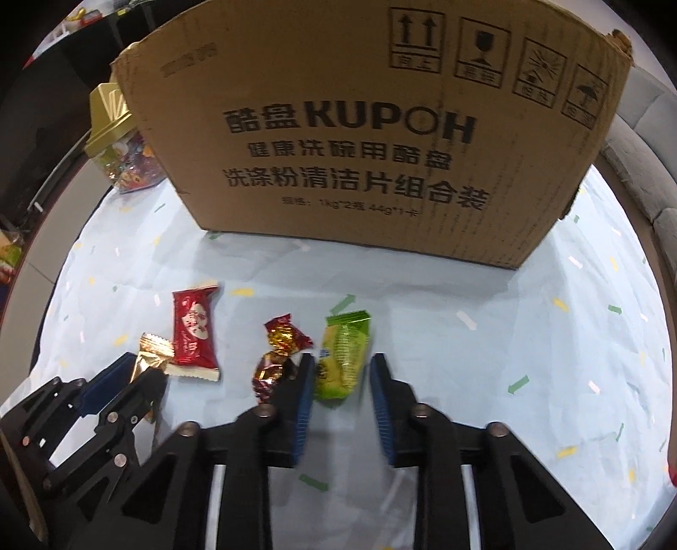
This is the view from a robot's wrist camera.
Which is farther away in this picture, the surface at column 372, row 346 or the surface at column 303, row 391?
The surface at column 372, row 346 is the more distant one.
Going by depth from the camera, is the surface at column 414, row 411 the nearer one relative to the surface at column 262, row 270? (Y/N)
Y
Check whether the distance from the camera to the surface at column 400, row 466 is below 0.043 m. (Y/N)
N
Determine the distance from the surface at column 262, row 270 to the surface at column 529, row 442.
Somewhere around 0.19 m.
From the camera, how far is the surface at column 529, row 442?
It's roughly 0.10 m from the lens.
